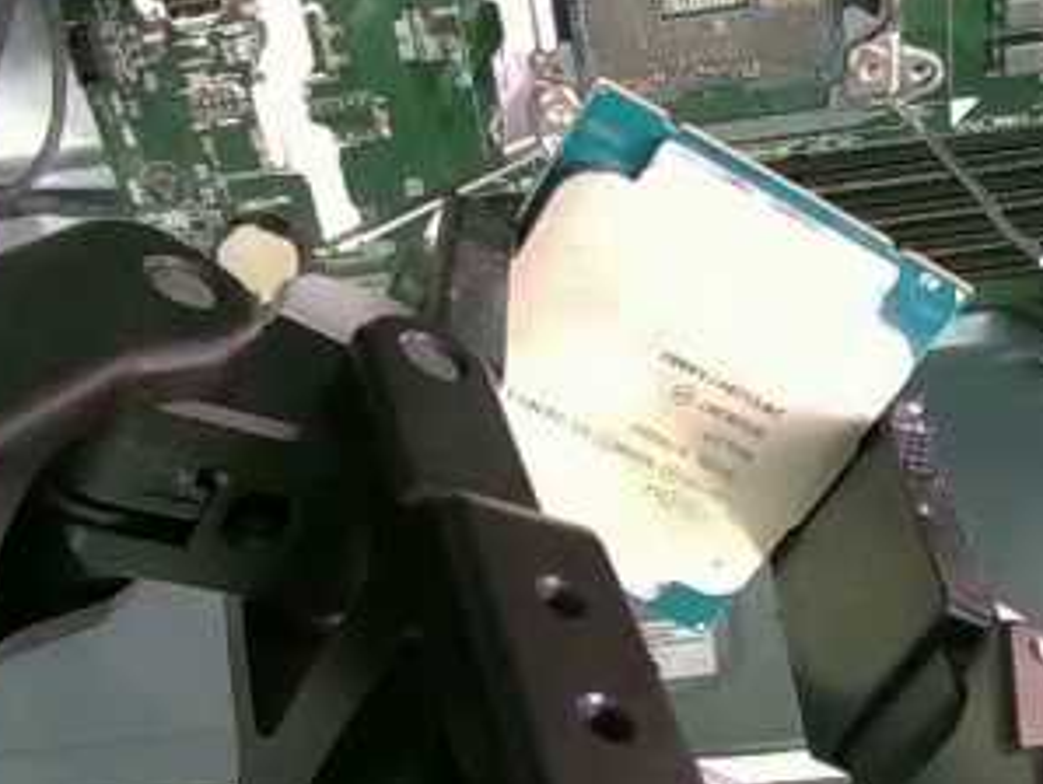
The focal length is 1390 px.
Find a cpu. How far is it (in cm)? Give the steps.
Pixel: (712, 386)
Endpoints: (516, 255), (828, 486)
Span in pixels = sqrt((828 - 516)^2 + (486 - 255)^2) = 388 px
True span: about 4.2 cm
Depth = focal length * true span / span in pixels = 1390 * 4.2 / 388 = 15.0 cm
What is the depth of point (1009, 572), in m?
0.270
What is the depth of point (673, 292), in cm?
14.0
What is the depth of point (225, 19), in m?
0.309
